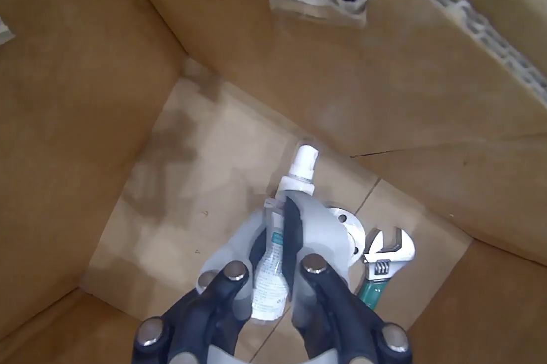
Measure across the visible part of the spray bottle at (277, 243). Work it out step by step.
Real size ≈ 12.8 cm
Endpoints: (258, 320), (302, 145)
Size in the image = √((302 - 258)² + (320 - 145)²) = 180 px
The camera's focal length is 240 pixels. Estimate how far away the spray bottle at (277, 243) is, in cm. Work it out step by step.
Depth = focal length × real size / size in the image = 240 × 12.8 / 180 = 17.1 cm
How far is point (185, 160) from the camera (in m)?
0.189
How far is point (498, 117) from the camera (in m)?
0.057
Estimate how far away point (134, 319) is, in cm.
21.1
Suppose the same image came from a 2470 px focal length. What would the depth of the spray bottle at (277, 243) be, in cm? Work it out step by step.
Depth = focal length × real size / size in the image = 2470 × 12.8 / 180 = 175.6 cm
